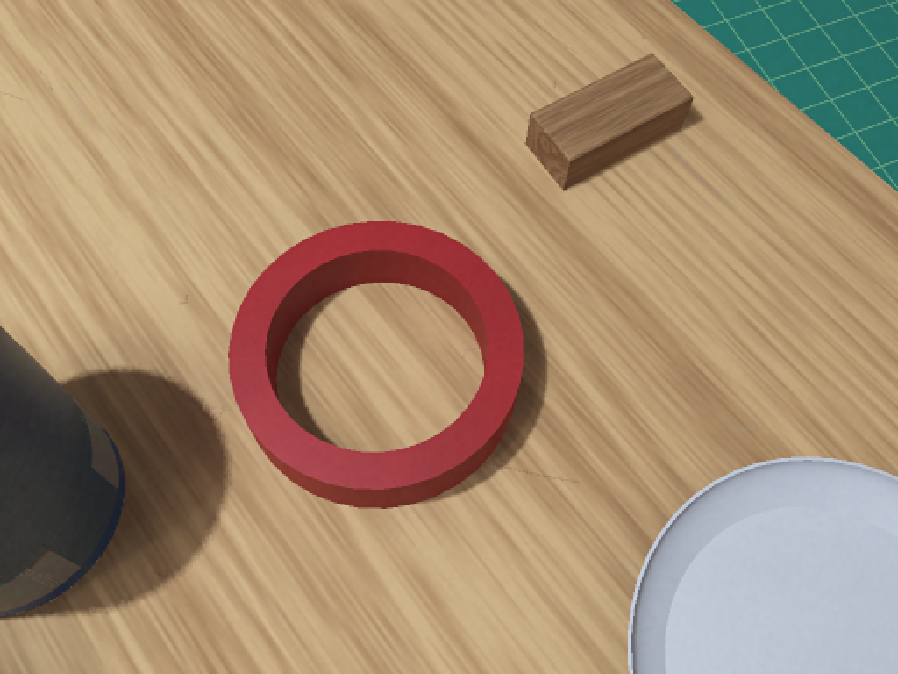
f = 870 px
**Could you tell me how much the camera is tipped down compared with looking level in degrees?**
about 64 degrees

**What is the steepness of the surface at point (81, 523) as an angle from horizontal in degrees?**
about 90 degrees

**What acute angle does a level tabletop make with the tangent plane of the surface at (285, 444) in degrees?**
about 0 degrees

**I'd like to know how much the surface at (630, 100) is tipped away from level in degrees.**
about 0 degrees

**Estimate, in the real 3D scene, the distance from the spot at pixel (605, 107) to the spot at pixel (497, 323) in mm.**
about 108 mm

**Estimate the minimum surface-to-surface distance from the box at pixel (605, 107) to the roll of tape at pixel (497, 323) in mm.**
about 58 mm

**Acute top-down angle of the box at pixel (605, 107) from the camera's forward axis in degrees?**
about 56 degrees

